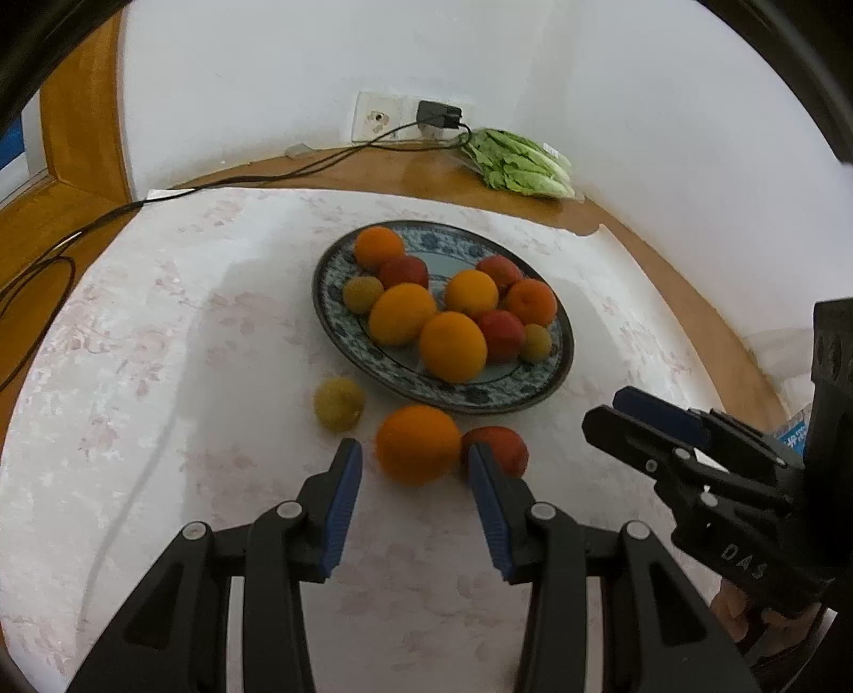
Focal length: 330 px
Query: Teleop here, how wide is the small yellow-green fruit at pixel [339, 403] so I can set the jaws? Measure in cm.
Result: 2.3 centimeters
Query: If you stretched a string from the loose orange at pixel [419, 443] straight to the small yellow-green fruit at pixel [339, 403], how long would it be? Measure in cm.
Result: 4.0 centimeters
Query: Which of the worktop at pixel [160, 373] and the patterned plate at pixel [555, 373] is at the front, depth-wise?
Result: the worktop
Query: If I drew a straight line from the worktop at pixel [160, 373] to the patterned plate at pixel [555, 373], how long would it be? Measure in cm.
Result: 23.2 centimeters
Query: What is the distance between the camera and the loose orange at pixel [419, 443]? Measure in cm.
Result: 12.7 centimeters
